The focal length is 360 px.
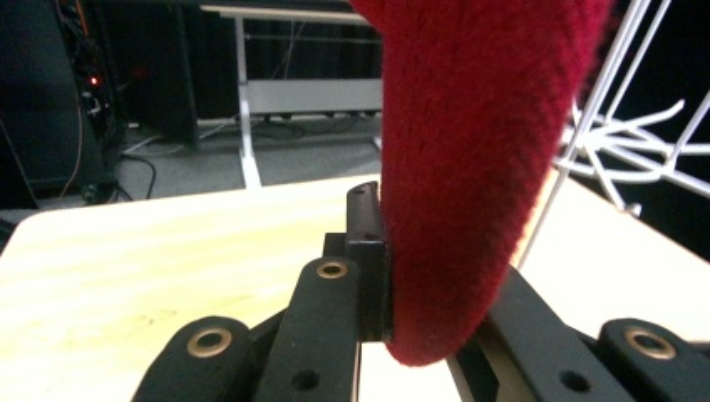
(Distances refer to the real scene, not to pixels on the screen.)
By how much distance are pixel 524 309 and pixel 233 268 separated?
0.359 meters

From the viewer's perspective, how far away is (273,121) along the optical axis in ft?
7.023

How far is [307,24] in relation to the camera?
1.621m

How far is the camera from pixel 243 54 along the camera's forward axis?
1.461 m

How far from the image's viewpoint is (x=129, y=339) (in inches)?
11.99

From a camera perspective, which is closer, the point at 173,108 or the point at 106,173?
the point at 106,173

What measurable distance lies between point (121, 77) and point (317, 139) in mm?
963

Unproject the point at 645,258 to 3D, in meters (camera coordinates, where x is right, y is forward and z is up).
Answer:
(0.380, 0.471, -0.075)

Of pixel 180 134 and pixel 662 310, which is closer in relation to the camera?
pixel 662 310

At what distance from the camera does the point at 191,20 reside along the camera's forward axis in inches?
65.00

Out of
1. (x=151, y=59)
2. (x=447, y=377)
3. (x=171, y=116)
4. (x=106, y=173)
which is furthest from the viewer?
(x=171, y=116)

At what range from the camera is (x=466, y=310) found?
0.217 feet

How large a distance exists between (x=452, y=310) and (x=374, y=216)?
0.106 ft

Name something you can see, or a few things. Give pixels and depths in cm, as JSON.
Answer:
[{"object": "red brim", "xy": [486, 168], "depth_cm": 5.3}]

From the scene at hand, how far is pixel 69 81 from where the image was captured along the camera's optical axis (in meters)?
1.133

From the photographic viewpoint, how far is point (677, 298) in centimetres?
41.4

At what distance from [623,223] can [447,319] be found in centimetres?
60.6

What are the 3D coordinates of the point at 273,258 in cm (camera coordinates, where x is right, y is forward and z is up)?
(-9.0, 40.1, -6.3)
